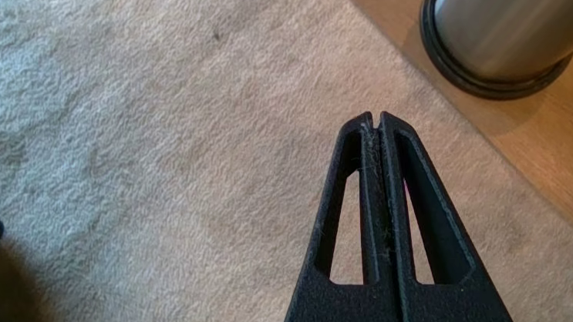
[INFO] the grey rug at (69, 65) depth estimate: 75.2 cm
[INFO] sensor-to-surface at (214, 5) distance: 75.2 cm
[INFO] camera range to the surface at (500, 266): 65.2 cm
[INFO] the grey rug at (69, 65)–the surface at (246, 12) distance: 26.4 cm
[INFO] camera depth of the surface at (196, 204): 69.9 cm
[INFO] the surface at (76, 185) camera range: 71.8 cm
